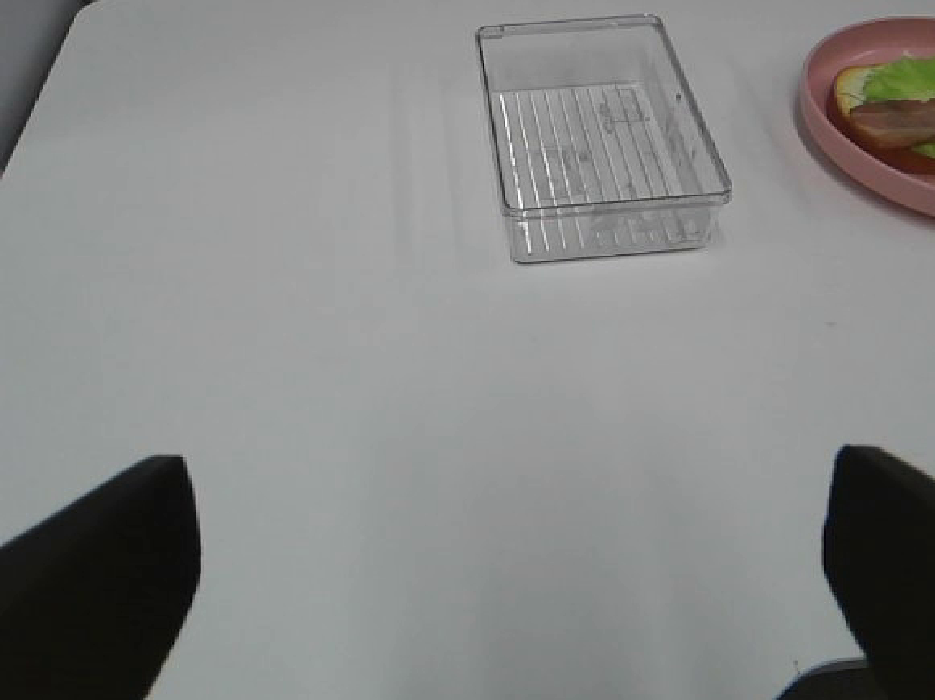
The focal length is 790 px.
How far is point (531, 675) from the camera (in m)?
0.333
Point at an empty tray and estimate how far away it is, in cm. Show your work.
Pixel: (599, 134)
Edge pixels: (494, 151), (704, 121)
Apparent span = sqrt((704 - 494)^2 + (151 - 121)^2) = 212 px
Real span: about 14.3 cm
Distance = focal length * real span / apparent span = 790 * 14.3 / 212 = 53.3 cm
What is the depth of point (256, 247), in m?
0.489
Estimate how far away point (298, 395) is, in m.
0.420
